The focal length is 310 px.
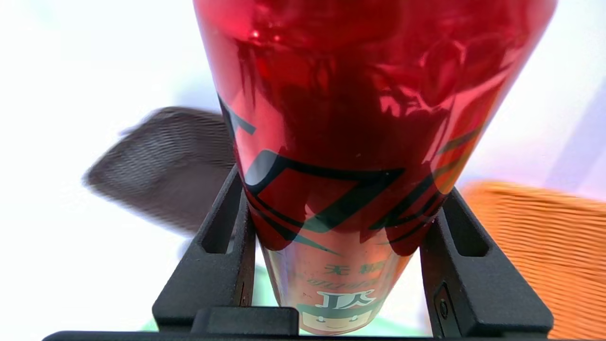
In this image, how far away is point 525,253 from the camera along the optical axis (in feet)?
1.136

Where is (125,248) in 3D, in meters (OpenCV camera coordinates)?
(-0.278, 0.115, 0.474)

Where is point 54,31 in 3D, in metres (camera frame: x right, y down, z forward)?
(-0.450, -0.255, 0.548)

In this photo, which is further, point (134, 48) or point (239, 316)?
point (134, 48)

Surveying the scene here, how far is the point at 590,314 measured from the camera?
306 mm

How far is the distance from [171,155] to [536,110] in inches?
22.13

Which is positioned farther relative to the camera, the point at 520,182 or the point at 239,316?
the point at 520,182

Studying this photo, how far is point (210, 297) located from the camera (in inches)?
2.99

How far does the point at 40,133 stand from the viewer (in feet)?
1.948

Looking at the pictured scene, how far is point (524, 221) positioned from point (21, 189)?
0.834m

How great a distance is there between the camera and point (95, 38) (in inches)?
20.37

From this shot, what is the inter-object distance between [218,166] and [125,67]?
0.772 ft

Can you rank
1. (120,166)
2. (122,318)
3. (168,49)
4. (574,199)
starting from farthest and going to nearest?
1. (120,166)
2. (168,49)
3. (122,318)
4. (574,199)

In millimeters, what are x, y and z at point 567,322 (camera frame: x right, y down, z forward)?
(260, 147, 304)

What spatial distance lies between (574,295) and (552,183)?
119 millimetres

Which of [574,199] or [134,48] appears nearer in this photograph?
[574,199]

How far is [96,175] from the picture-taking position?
48.4 centimetres

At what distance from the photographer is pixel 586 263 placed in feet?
1.054

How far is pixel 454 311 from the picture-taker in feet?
0.272

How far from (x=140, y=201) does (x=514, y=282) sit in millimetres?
537

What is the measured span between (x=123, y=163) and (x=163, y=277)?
22.3 centimetres

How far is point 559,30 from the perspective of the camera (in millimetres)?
237

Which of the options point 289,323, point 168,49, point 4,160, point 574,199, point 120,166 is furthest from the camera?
point 4,160
